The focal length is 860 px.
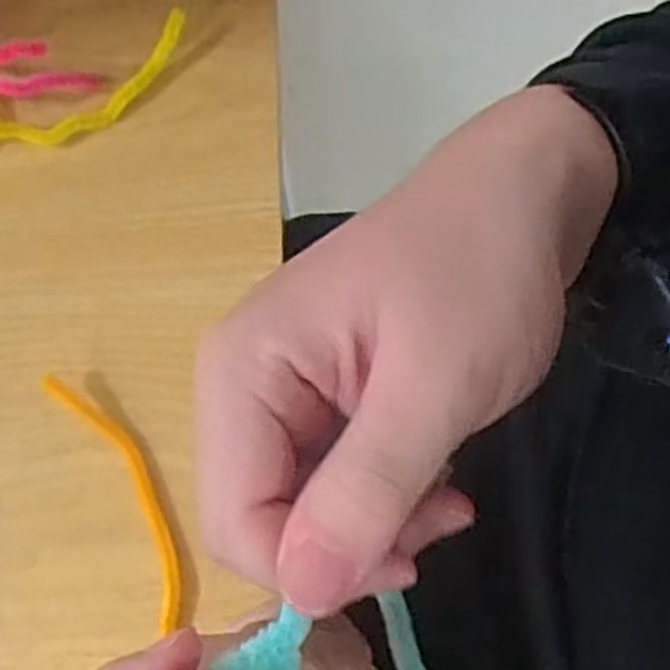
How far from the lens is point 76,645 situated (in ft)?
1.049

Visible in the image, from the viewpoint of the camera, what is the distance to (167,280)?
360 mm

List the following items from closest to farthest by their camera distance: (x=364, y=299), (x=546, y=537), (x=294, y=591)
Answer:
1. (x=294, y=591)
2. (x=364, y=299)
3. (x=546, y=537)

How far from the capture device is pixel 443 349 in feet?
0.584

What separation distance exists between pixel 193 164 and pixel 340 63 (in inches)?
50.65

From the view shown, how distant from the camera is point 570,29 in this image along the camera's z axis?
1.547 meters

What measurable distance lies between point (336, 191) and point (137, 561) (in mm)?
1426

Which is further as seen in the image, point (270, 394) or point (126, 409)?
point (126, 409)

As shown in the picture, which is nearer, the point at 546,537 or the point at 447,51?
the point at 546,537

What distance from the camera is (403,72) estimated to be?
1.597 m

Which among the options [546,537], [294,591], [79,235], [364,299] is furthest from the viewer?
[546,537]

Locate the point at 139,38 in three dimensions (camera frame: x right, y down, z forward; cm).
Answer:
(-9.0, -13.6, 39.4)

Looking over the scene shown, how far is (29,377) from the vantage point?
0.350 metres

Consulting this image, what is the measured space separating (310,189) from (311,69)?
0.228 meters

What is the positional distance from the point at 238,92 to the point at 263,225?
0.211 feet

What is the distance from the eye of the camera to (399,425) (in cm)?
17.1

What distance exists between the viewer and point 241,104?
379 millimetres

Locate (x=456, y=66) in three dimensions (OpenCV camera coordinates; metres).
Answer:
(0.223, -0.495, 1.597)

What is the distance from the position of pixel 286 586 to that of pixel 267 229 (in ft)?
0.721

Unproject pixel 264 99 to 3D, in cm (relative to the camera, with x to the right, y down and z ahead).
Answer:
(-3.1, -10.4, 38.0)

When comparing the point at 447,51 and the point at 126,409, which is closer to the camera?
the point at 126,409

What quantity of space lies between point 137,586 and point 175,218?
0.152m

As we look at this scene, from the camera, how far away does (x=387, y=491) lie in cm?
16.5
